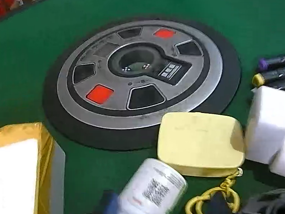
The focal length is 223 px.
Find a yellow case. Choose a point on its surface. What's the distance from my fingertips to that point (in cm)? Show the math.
Where the fingertips would meet: pixel (162, 194), depth ≈ 13.1 cm
Yellow case: pixel (200, 144), depth ≈ 15.9 cm
Ahead = object depth - fingertip depth = 15.9 - 13.1 = 2.8 cm
Right of the fingertips ≈ 2.7 cm
Down from the fingertips ≈ -2.9 cm
Straight-line distance = √(ahead² + right² + down²) = √(2.8² + 2.7² + (-2.9)²) = 4.9 cm
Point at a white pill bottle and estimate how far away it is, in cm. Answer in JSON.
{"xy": [149, 205], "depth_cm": 12.4}
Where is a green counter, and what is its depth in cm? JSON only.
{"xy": [22, 75], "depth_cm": 26.0}
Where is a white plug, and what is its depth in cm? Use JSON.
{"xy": [267, 126], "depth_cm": 13.1}
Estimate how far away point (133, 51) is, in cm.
25.7
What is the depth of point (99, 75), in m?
0.237
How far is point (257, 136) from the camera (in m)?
0.139
